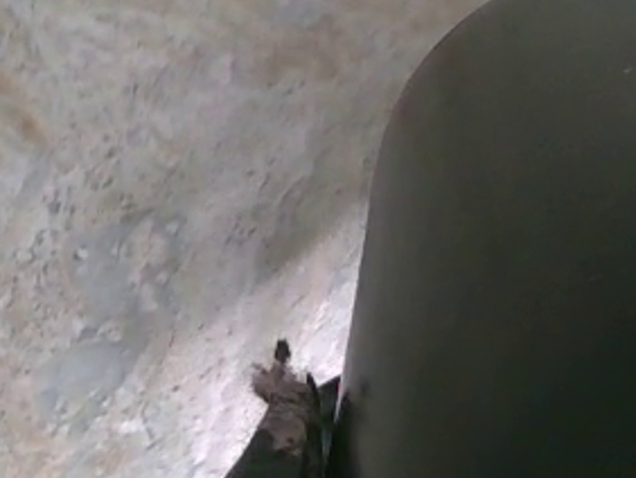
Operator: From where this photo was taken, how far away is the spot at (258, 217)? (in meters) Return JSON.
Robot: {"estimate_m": 0.190}
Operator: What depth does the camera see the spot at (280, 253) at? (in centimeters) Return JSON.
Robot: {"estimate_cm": 19.2}
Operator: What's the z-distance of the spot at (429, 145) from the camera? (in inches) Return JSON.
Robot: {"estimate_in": 4.2}
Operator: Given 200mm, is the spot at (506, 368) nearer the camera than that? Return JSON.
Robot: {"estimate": true}
